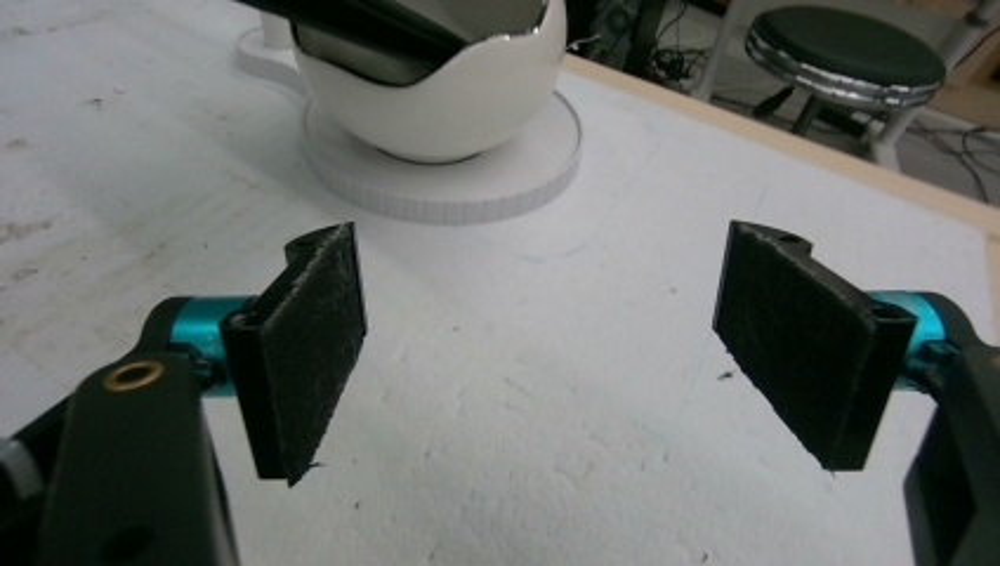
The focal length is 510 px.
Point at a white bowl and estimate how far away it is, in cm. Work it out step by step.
Position in the image: (435, 121)
Opposite edges: (324, 112), (557, 71)
Size in pixels = sqrt((557 - 324)^2 + (112 - 71)^2) = 237 px
Actual size ≈ 11.3 cm
Distance = focal length * actual size / size in pixels = 510 * 11.3 / 237 = 24.3 cm
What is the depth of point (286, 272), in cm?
8.9
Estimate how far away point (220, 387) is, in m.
0.080
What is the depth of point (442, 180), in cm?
26.5
